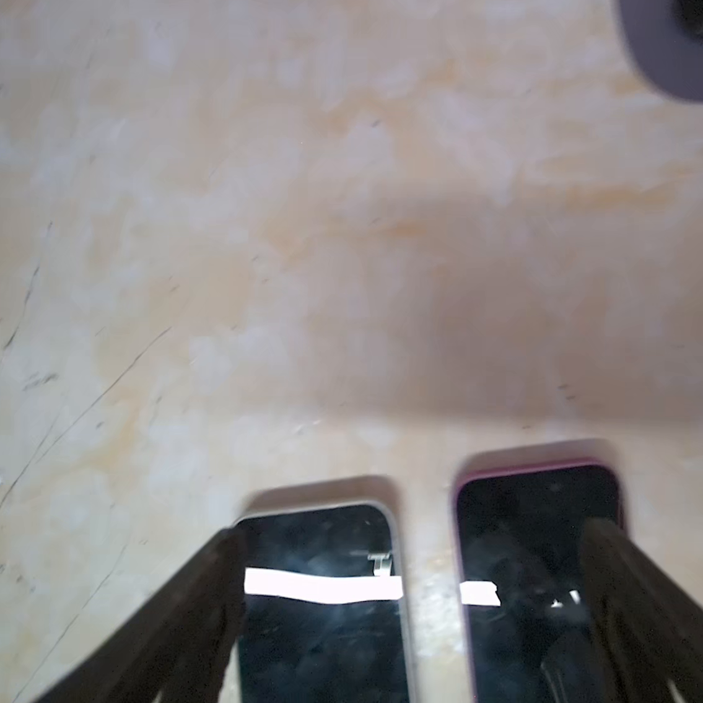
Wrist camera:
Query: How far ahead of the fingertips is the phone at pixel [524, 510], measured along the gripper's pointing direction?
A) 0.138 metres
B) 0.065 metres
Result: B
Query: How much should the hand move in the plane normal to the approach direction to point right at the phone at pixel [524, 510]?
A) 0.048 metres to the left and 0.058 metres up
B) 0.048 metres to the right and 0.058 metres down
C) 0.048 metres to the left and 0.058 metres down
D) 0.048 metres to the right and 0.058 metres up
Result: B
